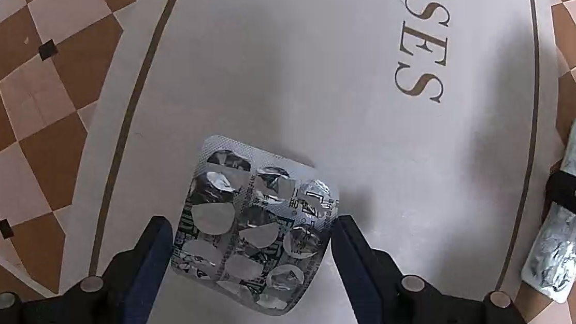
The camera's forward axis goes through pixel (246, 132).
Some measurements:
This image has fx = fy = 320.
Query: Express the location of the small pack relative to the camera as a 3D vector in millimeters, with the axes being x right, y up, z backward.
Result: (2, -31, -107)
